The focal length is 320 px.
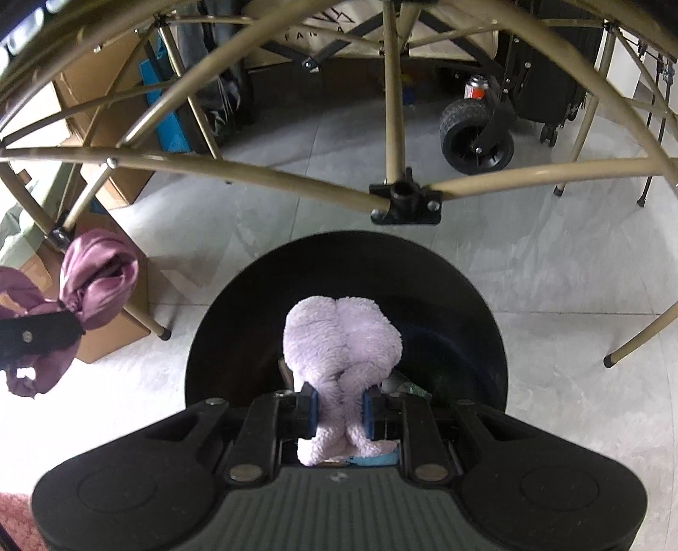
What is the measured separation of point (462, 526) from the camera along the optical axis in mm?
40

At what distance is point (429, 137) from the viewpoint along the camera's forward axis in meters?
0.731

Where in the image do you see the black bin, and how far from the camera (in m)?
(351, 276), 0.289 m

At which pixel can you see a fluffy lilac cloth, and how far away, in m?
(343, 339), 0.132 m

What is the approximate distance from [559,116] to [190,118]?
3.397 ft

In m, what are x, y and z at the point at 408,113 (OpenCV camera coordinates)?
(0.199, -0.569, 0.801)

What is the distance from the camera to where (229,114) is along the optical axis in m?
0.589

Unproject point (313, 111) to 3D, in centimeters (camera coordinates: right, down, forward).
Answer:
(-8.9, -61.1, 85.9)

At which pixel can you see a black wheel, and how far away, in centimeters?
[473,134], 57.1 centimeters

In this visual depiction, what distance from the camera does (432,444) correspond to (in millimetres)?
66

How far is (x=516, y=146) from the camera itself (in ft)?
2.300

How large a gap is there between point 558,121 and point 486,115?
0.379 m

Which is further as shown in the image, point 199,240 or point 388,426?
point 199,240

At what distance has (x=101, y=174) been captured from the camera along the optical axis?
194 mm

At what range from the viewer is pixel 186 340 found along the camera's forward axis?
52.8cm

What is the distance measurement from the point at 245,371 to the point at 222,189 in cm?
60.2

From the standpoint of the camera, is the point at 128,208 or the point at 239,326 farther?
the point at 128,208

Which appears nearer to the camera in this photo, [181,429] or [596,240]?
[181,429]

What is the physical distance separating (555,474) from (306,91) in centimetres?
121.7

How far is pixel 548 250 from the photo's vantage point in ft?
1.754
